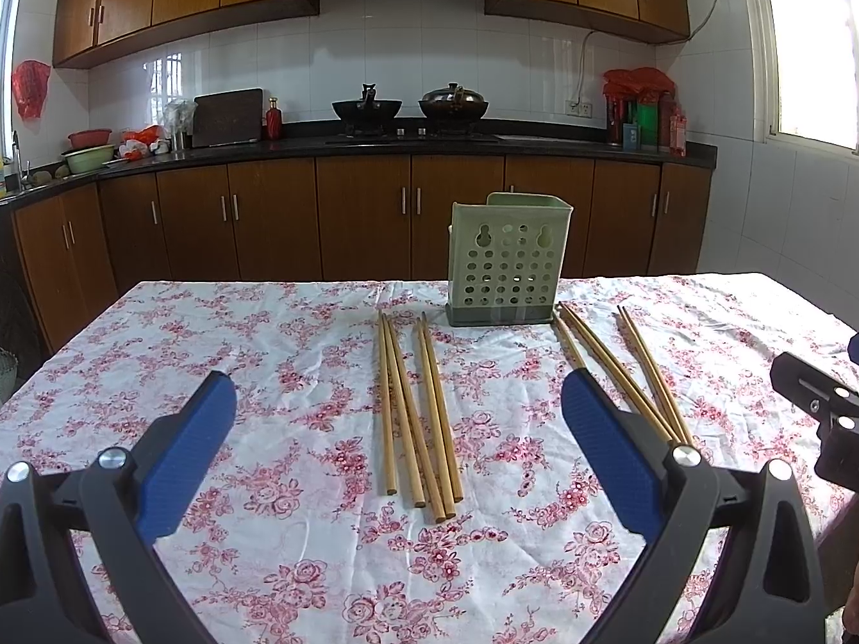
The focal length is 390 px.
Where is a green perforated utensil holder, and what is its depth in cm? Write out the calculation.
Pixel: (504, 261)
Edge pixels: (506, 325), (512, 192)
Apparent span = sqrt((512 - 506)**2 + (325 - 192)**2) = 133 px
True span ~ 15.7 cm
Depth = focal length * true span / apparent span = 390 * 15.7 / 133 = 46.0 cm
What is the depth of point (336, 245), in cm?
161.8
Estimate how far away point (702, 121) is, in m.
1.519
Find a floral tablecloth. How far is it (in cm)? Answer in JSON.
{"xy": [274, 336], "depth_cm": 42.4}
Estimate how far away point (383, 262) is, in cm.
165.0
